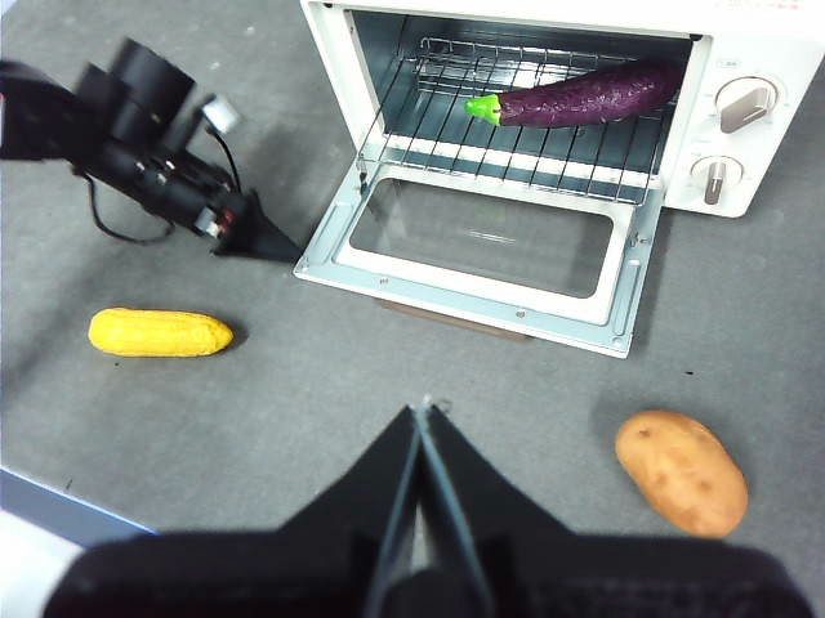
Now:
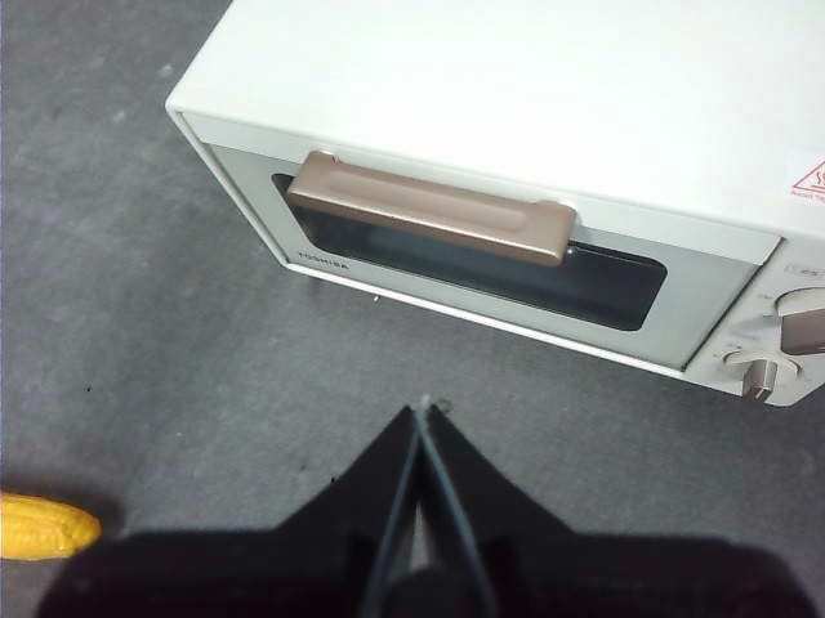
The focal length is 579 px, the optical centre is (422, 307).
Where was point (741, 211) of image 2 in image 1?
[684, 21]
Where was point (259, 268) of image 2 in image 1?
[337, 164]
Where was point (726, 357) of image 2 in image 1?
[692, 168]
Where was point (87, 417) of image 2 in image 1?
[211, 270]
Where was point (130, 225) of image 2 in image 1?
[232, 140]
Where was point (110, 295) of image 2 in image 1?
hidden
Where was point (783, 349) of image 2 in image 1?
[722, 130]
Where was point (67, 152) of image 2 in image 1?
hidden
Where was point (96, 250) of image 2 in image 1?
[206, 159]
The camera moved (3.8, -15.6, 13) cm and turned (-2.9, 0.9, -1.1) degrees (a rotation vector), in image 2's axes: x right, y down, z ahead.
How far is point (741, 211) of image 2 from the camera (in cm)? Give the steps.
Match in image 1: (684, 21)
Lens distortion: small
With the camera's turn undone = (684, 21) rotated by (2.9, -0.9, 1.1) degrees = (686, -9)
Parallax in y = -9 - 211 = -220 px
Pixels from centre = -9 - 307 = -316 px
Depth = (focal length · move down - pixels from centre · move ahead) / parallax = (579 · (-15.6) - (-316) · 13) / (-220) = (-9032.4 - (-4108)) / (-220) = -4924.4 / (-220) = 22.4 cm
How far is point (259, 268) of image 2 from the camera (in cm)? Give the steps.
Match in image 1: (337, 164)
Lens distortion: small
With the camera's turn undone = (337, 164) rotated by (2.9, -0.9, 1.1) degrees = (330, 130)
Parallax in y = 130 - 268 = -138 px
Pixels from centre = 130 - 307 = -177 px
Depth = (focal length · move down - pixels from centre · move ahead) / parallax = (579 · (-15.6) - (-177) · 13) / (-138) = (-9032.4 - (-2301)) / (-138) = -6731.4 / (-138) = 48.8 cm
